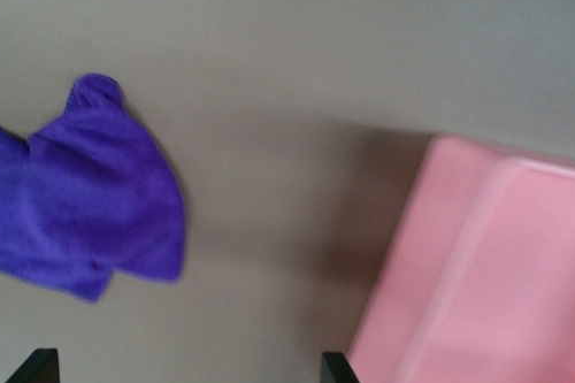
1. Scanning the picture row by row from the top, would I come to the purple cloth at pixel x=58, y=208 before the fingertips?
yes
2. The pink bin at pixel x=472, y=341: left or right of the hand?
right
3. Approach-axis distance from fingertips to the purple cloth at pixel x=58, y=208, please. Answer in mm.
approx. 168 millimetres
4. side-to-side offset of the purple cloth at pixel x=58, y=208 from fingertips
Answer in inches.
left by 4.3 inches
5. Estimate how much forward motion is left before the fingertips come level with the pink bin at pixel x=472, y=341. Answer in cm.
approx. 23.9 centimetres
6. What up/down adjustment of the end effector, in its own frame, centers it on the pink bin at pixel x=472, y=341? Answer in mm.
down by 103 millimetres
